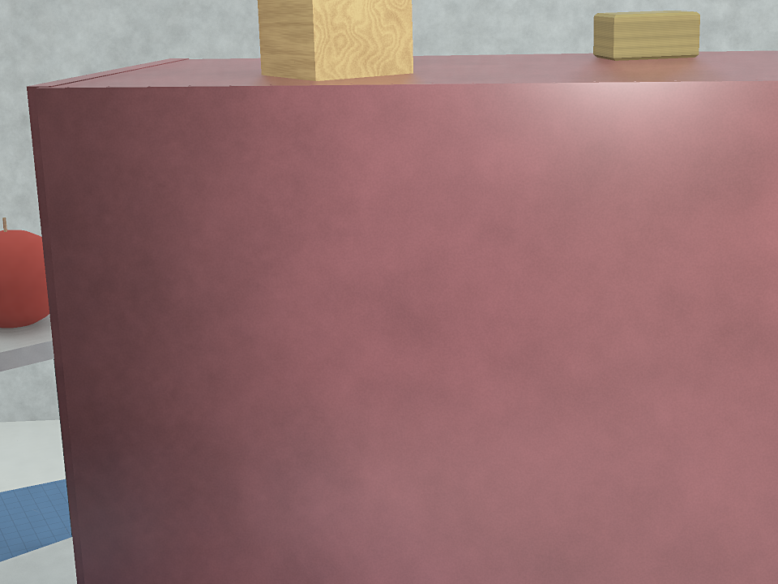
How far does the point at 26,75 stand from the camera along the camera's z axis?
3.205 meters

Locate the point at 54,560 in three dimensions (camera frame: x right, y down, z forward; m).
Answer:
(-0.284, 0.228, 1.040)

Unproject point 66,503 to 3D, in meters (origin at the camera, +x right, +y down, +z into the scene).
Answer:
(-0.313, 0.205, 1.186)

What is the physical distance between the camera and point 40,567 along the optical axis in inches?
40.47

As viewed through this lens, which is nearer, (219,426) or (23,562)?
(219,426)

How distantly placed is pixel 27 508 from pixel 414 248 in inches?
29.95

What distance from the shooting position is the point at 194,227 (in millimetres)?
563

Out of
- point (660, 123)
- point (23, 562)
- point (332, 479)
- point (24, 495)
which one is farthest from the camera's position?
point (24, 495)

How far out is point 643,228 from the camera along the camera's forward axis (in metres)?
0.521

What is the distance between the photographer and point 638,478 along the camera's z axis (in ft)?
1.805

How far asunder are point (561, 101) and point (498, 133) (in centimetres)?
3.0

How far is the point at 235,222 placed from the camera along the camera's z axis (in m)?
0.559

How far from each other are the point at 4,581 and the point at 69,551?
0.218 feet

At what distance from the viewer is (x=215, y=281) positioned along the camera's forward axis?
1.864ft

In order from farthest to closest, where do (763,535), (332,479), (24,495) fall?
(24,495) > (332,479) > (763,535)

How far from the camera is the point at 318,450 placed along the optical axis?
57.9cm

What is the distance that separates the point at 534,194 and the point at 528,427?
0.352 ft

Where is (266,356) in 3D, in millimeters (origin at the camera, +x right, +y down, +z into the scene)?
(-57, 30, 572)

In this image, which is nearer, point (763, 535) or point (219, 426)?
point (763, 535)

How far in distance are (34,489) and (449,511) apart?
2.483 feet

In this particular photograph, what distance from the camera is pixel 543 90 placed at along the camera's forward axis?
0.515 m

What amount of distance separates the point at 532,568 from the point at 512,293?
0.437 ft
